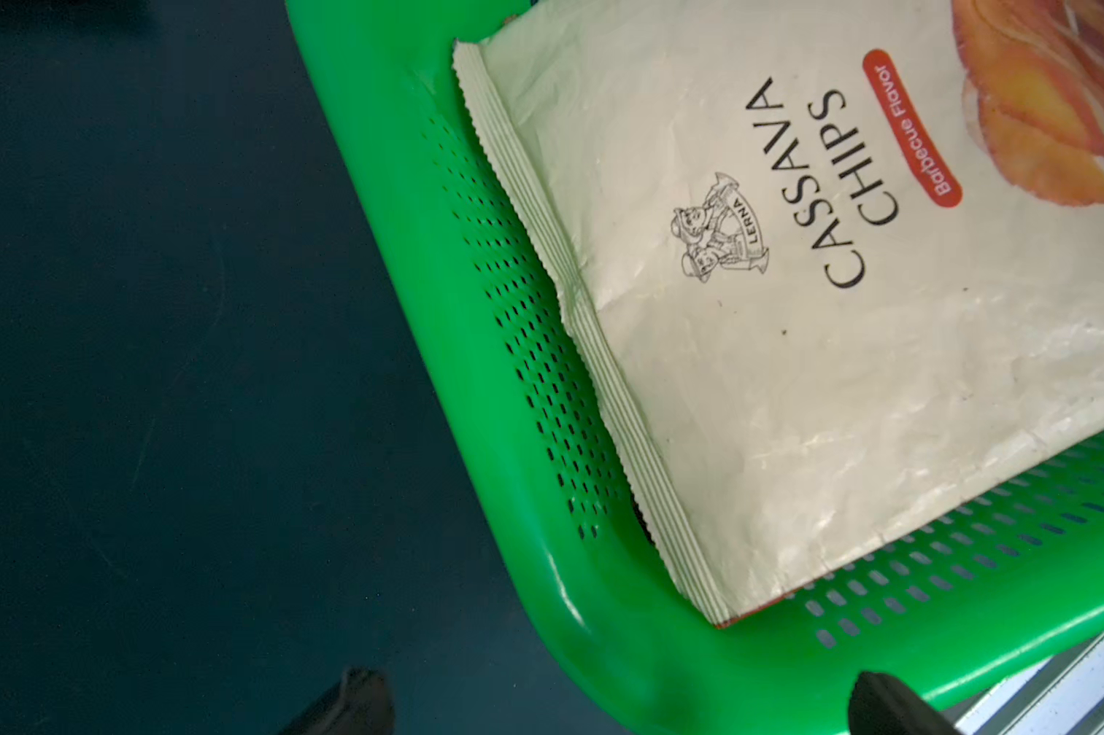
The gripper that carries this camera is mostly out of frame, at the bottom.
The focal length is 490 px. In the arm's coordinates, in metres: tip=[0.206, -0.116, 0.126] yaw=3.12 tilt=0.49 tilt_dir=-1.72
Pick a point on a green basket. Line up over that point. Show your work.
Green basket: pixel (611, 705)
Going straight down, the gripper lands at: (616, 650)
Error right in the picture ≈ -0.002 m
Error up in the picture ≈ -0.012 m
Picture right, in the arm's axes = (cos(yaw), sin(yaw)) = (cos(3.12), sin(3.12)) = (-1.000, 0.022)
Picture up, in the arm's axes = (-sin(yaw), cos(yaw)) = (-0.022, -1.000)
Move = error right × picture right + error up × picture up = -0.002 × (-1.000, 0.022) + (-0.012) × (-0.022, -1.000) = (0.002, 0.012) m
Goal = tip + move = (0.206, -0.116) + (0.002, 0.012) = (0.208, -0.104) m
Length of the move = √(0.002² + 0.012²) = 0.012 m
Lined up to begin with (within 0.02 m)? 0.012 < 0.02, so yes
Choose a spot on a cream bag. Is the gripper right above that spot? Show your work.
Cream bag: pixel (762, 363)
Going straight down, the gripper lands at: (616, 650)
Error right in the picture ≈ 0.044 m
Error up in the picture ≈ 0.068 m
Picture right, in the arm's axes = (cos(yaw), sin(yaw)) = (cos(3.12), sin(3.12)) = (-1.000, 0.022)
Picture up, in the arm's axes = (-sin(yaw), cos(yaw)) = (-0.022, -1.000)
Move = error right × picture right + error up × picture up = 0.044 × (-1.000, 0.022) + 0.068 × (-0.022, -1.000) = (-0.045, -0.067) m
Goal = tip + move = (0.206, -0.116) + (-0.045, -0.067) = (0.161, -0.183) m
Length of the move = √((-0.045)² + (-0.067)²) = 0.081 m
Lined up (within 0.02 m)? 0.081 ≥ 0.02, so no
